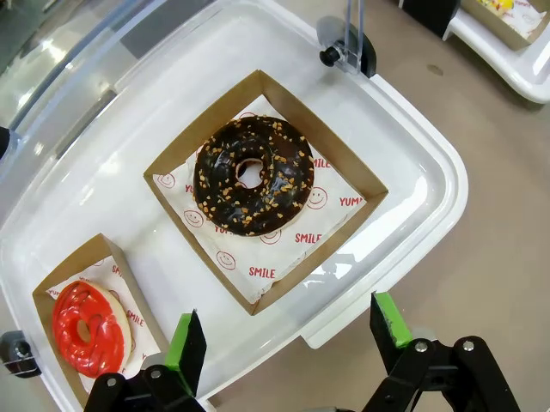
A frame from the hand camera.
### How far off is the spot at pixel x=108, y=383 from whoever took this picture?
It's 0.089 m away.

### please estimate depth for the chocolate nut donut near x=251, y=173
About 0.254 m from the camera.

### Checking: how far is the red glazed donut near x=87, y=327 from my camera right now?
About 0.234 m from the camera.

### Looking at this photo, what's the depth of the spot at pixel x=271, y=100?
Looks like 0.251 m.

### How far does the camera sit from the spot at pixel x=436, y=140?
Its depth is about 0.213 m.

